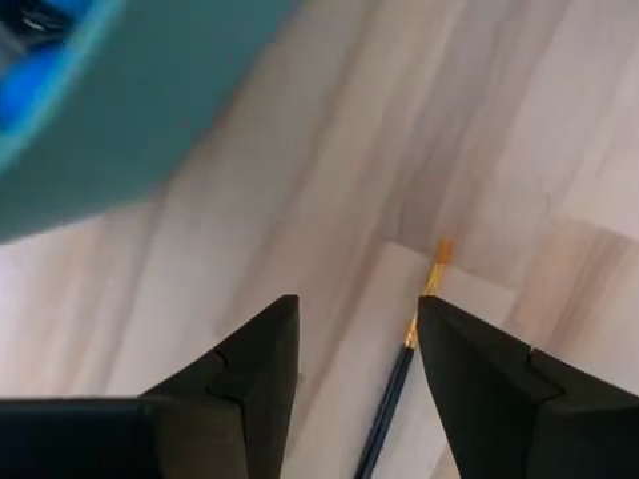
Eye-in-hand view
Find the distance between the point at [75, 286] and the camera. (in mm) 146
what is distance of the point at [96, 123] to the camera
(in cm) 7.9
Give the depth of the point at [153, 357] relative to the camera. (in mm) 144
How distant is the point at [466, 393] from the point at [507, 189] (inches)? 2.5
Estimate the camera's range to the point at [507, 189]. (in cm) 12.0
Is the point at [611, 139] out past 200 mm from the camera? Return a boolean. false
